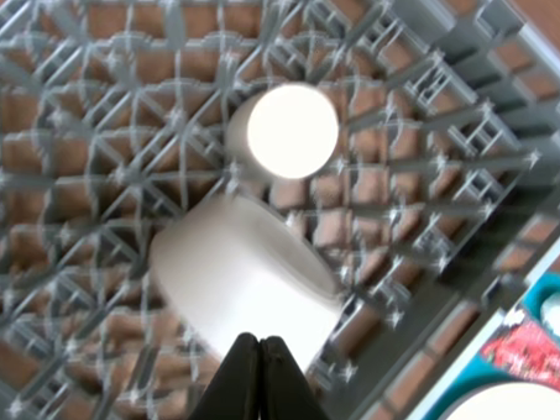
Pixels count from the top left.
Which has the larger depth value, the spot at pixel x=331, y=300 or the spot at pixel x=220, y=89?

spot at pixel x=220, y=89

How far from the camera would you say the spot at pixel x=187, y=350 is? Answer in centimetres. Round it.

35

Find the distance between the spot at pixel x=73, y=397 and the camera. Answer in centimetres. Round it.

34

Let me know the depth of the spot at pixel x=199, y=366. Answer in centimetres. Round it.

36

